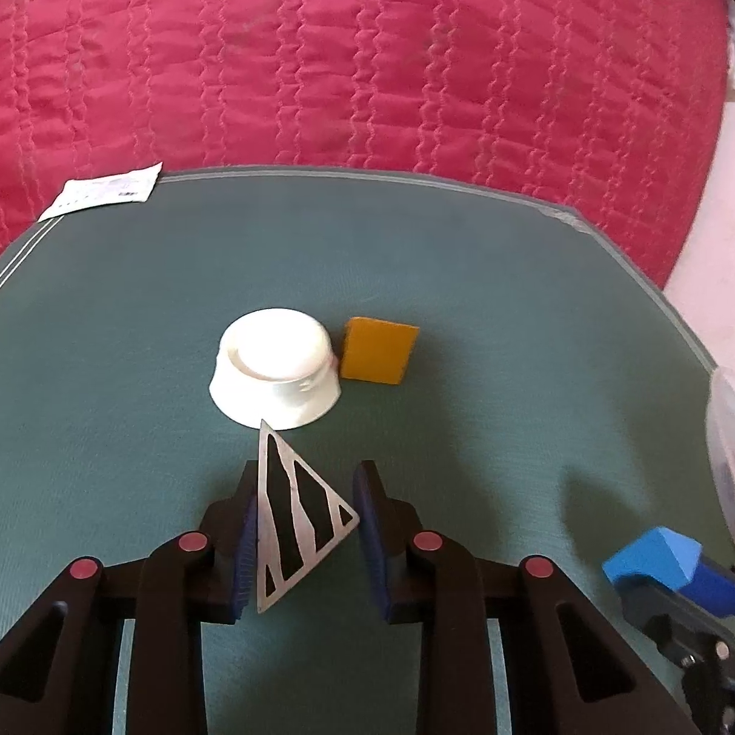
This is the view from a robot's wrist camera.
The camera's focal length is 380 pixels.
Prompt: What's the camera's distance to the white paper near (131, 186) in millimetres?
Response: That's 366 mm.

Prompt: What's the grasp width for the orange block near (377, 350) in millimetres?
Response: My estimate is 31 mm.

Prompt: Depth of the orange block near (377, 350) from the viewer in millimetres?
Response: 172 mm, roughly.

